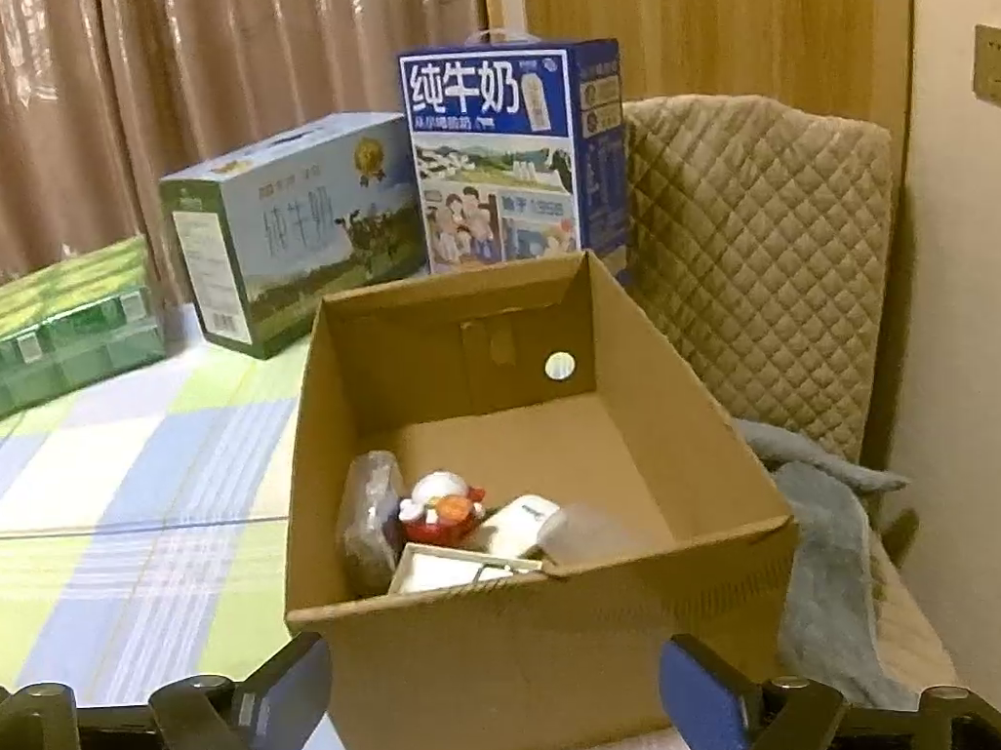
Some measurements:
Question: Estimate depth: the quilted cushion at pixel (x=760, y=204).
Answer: around 794 mm

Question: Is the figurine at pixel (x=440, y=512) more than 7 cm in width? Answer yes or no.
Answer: no

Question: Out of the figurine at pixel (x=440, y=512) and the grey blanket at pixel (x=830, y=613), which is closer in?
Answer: the figurine

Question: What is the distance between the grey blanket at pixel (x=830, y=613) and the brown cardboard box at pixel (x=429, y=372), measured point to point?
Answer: around 505 mm

